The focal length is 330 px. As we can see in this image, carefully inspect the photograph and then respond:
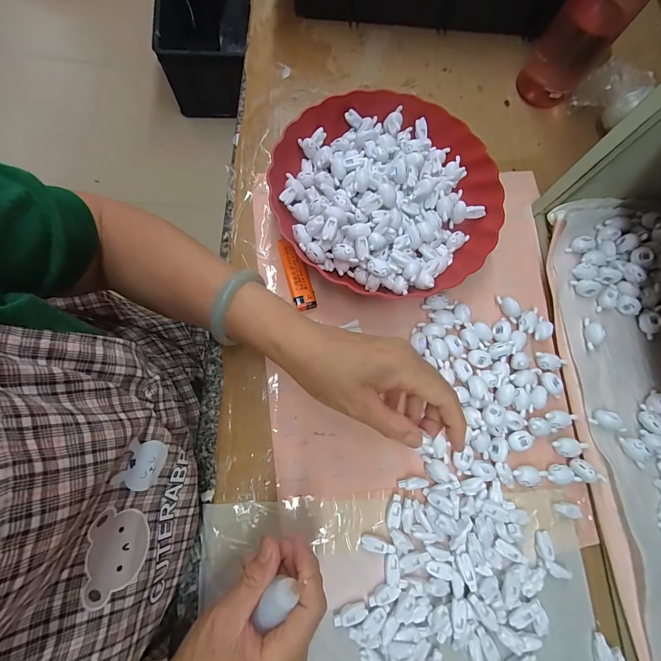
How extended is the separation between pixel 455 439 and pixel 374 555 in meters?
0.15

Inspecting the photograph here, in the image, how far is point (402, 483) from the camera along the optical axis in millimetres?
309

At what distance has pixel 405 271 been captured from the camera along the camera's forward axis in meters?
0.34

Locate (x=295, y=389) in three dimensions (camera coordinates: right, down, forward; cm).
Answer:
(-3.5, 5.8, 32.6)

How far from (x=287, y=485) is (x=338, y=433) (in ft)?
0.22

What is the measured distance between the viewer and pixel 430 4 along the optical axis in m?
0.45

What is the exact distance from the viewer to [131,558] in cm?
21.3

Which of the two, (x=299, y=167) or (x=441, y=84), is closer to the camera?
(x=299, y=167)

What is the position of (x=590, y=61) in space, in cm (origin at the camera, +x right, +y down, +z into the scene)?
(32.3, -33.5, 41.0)

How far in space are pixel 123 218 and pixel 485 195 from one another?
36.9 centimetres

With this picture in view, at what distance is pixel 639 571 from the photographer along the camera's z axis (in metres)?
0.29

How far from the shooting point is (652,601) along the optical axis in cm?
28.9

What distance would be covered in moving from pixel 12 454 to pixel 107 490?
0.07 metres

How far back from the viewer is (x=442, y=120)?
0.38 metres

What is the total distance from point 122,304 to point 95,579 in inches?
10.99

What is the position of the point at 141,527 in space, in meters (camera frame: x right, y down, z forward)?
(-0.127, 0.132, 0.221)

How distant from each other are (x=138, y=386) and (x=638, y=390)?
473mm

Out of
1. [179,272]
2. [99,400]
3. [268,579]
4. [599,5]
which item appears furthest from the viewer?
[599,5]

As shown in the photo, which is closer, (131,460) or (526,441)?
(131,460)

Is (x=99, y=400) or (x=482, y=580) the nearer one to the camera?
(x=99, y=400)

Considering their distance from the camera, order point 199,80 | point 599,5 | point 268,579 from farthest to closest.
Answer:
1. point 199,80
2. point 599,5
3. point 268,579

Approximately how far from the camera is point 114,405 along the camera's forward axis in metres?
0.21

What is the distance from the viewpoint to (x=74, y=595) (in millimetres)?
184
